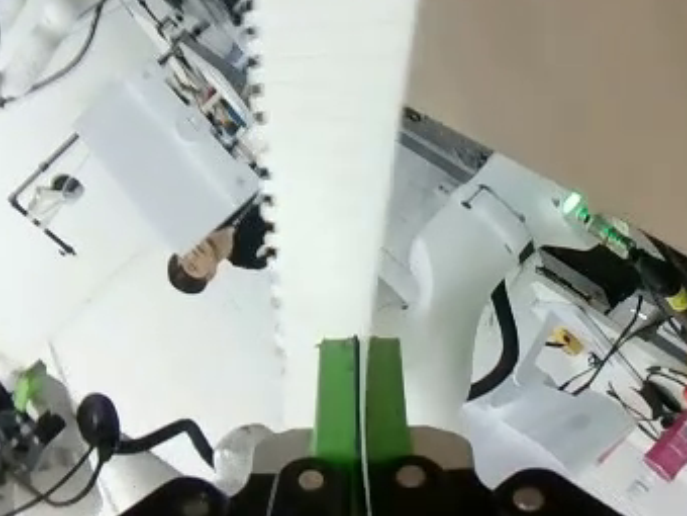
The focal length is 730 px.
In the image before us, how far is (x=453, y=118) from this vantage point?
2.331ft

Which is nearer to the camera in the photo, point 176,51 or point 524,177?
point 524,177

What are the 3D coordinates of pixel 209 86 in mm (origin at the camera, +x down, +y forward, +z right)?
(-588, 2481, -474)

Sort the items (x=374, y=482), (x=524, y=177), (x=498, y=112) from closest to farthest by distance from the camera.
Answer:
(x=374, y=482), (x=498, y=112), (x=524, y=177)

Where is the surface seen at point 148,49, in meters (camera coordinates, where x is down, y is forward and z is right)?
(-0.786, 2.692, -0.763)

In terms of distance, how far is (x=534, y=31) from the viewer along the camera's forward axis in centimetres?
45.6

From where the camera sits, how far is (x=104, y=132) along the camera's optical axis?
2.407 meters

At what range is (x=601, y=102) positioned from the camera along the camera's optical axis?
45.4cm

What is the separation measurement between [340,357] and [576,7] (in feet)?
1.085

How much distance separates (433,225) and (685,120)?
436mm

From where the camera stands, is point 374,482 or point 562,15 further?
point 562,15

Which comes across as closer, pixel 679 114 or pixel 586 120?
pixel 679 114

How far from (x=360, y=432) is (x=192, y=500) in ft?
0.102

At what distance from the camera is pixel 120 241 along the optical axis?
9.394 ft

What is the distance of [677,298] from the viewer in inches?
31.03

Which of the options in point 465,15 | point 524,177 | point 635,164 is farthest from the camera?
point 524,177

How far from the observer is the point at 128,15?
8.647 feet

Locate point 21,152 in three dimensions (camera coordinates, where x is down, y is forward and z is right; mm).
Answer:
(-387, 2648, -1255)

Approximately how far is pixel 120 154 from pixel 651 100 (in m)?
2.245

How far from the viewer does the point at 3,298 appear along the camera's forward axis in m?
2.773

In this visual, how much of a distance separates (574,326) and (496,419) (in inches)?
8.45

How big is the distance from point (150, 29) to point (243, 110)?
608 mm

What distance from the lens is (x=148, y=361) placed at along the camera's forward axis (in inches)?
116.56
